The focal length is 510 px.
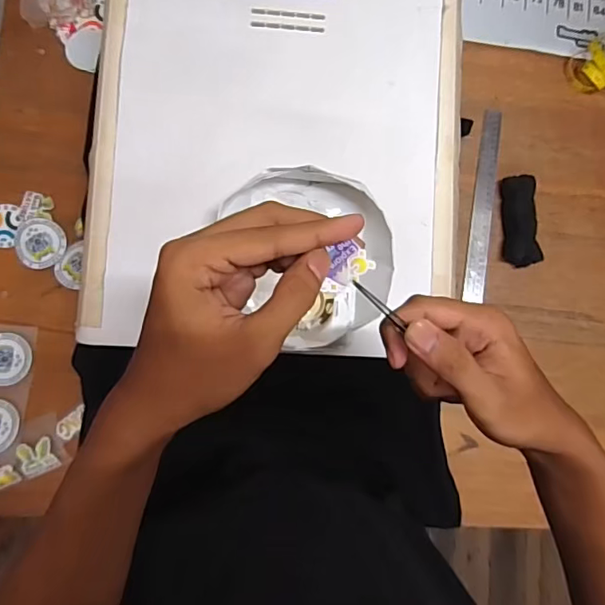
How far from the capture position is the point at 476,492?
0.707m

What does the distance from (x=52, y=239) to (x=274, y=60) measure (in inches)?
14.97

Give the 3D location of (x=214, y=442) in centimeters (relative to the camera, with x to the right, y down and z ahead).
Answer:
(-12.1, 19.1, 71.6)

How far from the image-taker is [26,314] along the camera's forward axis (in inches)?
26.95

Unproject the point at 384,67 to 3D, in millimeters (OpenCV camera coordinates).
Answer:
(92, -265, 558)

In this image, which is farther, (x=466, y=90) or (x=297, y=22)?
(x=466, y=90)

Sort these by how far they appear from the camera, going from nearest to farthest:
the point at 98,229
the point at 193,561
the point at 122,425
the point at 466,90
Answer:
the point at 122,425, the point at 98,229, the point at 193,561, the point at 466,90

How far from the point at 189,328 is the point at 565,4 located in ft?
2.784

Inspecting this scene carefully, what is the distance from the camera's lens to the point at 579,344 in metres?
0.750

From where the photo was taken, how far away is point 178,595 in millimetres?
682

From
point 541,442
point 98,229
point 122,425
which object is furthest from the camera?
point 98,229

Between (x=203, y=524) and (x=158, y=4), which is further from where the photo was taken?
(x=203, y=524)

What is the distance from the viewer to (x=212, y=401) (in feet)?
0.856

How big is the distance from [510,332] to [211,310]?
17.7 centimetres

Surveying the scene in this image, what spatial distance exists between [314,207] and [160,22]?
0.265 m

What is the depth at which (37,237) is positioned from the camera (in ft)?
2.226

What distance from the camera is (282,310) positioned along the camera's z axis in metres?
0.251

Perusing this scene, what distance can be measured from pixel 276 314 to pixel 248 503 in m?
0.552

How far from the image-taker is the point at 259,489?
73.2cm

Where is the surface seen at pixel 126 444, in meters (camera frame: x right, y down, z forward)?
(-0.090, 0.073, 0.267)

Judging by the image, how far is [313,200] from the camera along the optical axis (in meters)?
0.545

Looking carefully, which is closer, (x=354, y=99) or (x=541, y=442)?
(x=541, y=442)

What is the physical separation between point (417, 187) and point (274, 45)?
226mm
